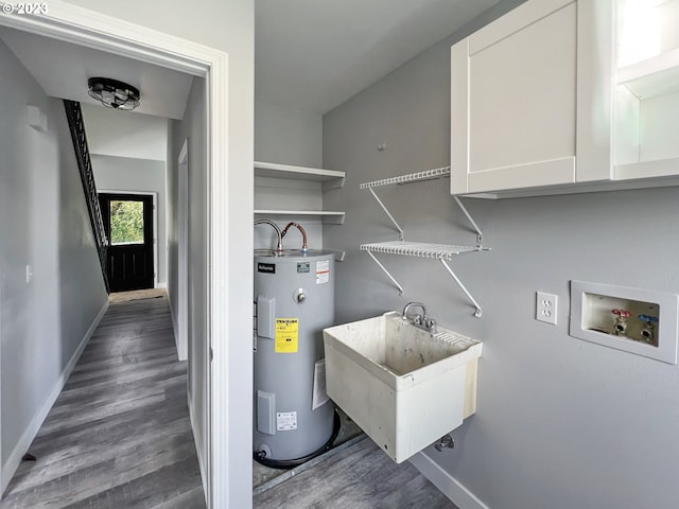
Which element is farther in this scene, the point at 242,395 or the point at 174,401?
the point at 174,401

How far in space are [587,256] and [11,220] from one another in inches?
112

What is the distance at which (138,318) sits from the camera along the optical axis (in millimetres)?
4559

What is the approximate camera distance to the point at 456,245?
1575mm

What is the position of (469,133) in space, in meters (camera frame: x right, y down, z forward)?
(0.49, -0.46, 1.16)

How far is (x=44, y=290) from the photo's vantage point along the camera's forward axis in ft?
7.36

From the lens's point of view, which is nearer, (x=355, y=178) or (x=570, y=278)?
(x=570, y=278)

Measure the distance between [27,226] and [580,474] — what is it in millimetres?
3173

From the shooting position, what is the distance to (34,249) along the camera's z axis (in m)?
2.07

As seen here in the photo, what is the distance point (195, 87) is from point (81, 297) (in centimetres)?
291

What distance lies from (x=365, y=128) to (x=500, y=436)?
196 centimetres

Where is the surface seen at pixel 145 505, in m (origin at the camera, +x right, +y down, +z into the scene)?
(-0.99, 1.28, 1.56)

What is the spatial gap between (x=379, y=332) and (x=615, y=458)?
3.66 feet

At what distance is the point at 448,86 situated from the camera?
1574 mm

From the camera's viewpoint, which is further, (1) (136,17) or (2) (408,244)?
(2) (408,244)

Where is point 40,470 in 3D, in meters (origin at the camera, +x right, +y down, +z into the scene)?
(-1.71, 1.24, 1.76)

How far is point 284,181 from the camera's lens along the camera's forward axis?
2.43m

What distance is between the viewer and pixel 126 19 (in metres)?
1.05

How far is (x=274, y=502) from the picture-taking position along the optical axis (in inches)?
62.3

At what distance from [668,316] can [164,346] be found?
4.12 meters

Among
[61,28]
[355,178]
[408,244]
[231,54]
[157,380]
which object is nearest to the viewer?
[61,28]

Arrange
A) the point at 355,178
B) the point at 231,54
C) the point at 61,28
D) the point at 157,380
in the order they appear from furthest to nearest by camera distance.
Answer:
the point at 157,380 → the point at 355,178 → the point at 231,54 → the point at 61,28

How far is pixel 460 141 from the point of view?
119 cm
